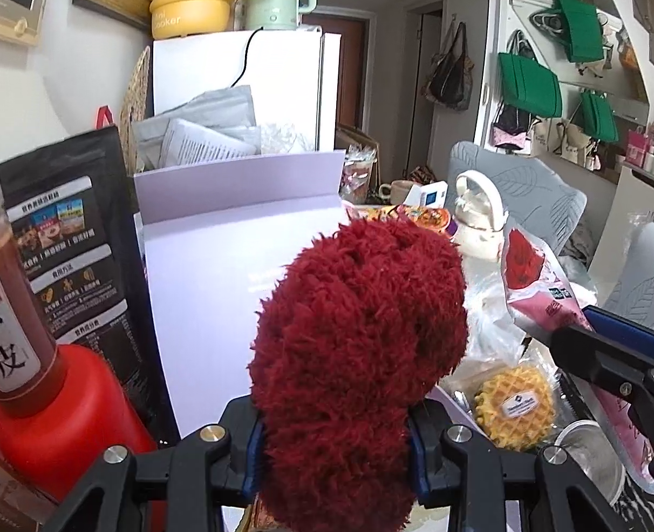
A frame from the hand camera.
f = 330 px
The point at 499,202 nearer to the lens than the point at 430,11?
Yes.
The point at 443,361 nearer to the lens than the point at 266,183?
Yes.
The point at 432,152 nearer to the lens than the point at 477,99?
No.
